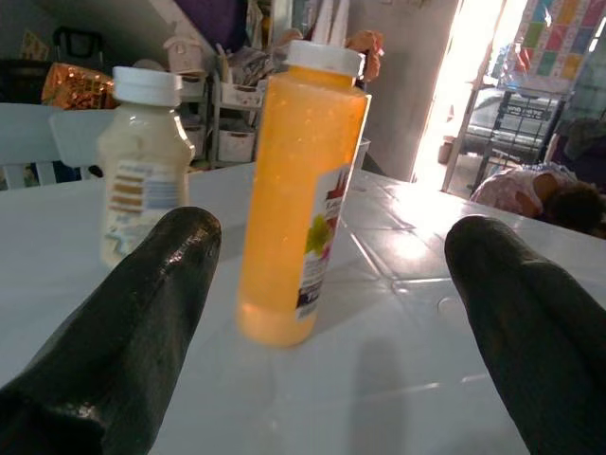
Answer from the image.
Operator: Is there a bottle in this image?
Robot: yes
